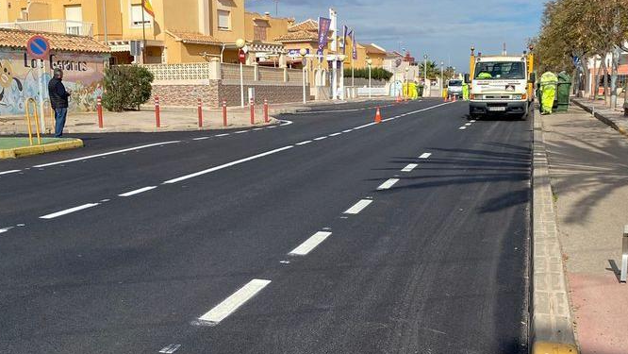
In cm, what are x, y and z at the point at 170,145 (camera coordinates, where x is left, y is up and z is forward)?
(377, 81, 2240)

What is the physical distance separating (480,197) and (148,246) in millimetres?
5526

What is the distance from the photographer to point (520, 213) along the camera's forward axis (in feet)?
35.0

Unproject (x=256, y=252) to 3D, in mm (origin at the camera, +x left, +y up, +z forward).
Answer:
(555, -724, 8121)

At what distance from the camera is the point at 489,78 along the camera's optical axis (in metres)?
35.1

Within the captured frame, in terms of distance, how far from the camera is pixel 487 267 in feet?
24.9

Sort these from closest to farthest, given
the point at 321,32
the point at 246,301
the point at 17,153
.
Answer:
1. the point at 246,301
2. the point at 17,153
3. the point at 321,32

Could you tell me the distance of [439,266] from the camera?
300 inches

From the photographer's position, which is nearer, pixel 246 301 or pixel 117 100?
pixel 246 301

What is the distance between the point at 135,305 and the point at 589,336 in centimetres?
319

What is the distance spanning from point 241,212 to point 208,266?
313 centimetres

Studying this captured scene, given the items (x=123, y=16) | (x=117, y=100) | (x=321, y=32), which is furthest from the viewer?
(x=321, y=32)

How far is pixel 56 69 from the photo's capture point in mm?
24591

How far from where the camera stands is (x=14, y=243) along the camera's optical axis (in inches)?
339

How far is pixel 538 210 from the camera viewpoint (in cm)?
1031

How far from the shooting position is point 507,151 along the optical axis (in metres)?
20.1

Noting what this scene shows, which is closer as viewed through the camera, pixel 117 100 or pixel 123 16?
pixel 117 100

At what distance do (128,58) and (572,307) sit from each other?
5561 centimetres

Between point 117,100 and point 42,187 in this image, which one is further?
point 117,100

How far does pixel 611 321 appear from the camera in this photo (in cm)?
573

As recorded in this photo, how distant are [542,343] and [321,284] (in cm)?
237

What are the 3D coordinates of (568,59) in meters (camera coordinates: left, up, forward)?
(-20.30, 9.39, 68.18)

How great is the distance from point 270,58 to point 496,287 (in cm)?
6819
